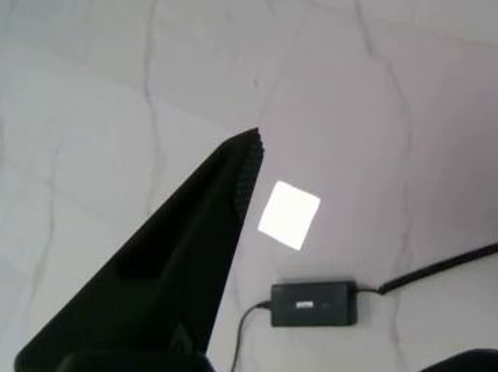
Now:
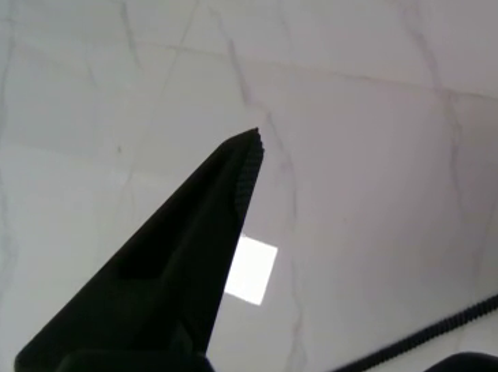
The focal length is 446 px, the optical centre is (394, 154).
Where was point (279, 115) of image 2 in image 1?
[397, 66]
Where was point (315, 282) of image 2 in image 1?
[423, 202]
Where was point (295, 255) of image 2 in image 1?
[406, 179]
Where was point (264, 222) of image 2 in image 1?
[381, 152]
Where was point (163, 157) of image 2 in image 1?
[294, 93]
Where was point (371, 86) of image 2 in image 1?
[481, 49]
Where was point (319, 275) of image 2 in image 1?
[427, 197]
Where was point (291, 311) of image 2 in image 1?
[401, 222]
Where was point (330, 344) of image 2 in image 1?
[433, 249]
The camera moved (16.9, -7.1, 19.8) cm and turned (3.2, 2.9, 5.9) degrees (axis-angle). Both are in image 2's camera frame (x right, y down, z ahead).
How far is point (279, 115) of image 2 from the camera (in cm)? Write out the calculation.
Same point in image 1: (397, 66)
Lens distortion: small
Without the rotation = (397, 66) rotated by (-3.2, -2.9, -5.9) degrees = (367, 93)
Shift in x = 367 - 279 = 88 px
Pixels from centre = 367 - 394 = -27 px
Depth = (focal length * move right - pixels from centre * move ahead) / shift = (446 * 16.9 - (-27) * 19.8) / 88 = (7537.4 - (-534.6)) / 88 = 8072 / 88 = 91.7 cm
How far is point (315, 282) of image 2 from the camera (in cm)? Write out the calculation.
Same point in image 1: (423, 202)
Lens distortion: small
Without the rotation = (423, 202) rotated by (-3.2, -2.9, -5.9) degrees = (407, 225)
Shift in x = 407 - 315 = 92 px
Pixels from centre = 407 - 394 = 13 px
Depth = (focal length * move right - pixels from centre * move ahead) / shift = (446 * 16.9 - 13 * 19.8) / 92 = (7537.4 - 257.4) / 92 = 7280 / 92 = 79.1 cm
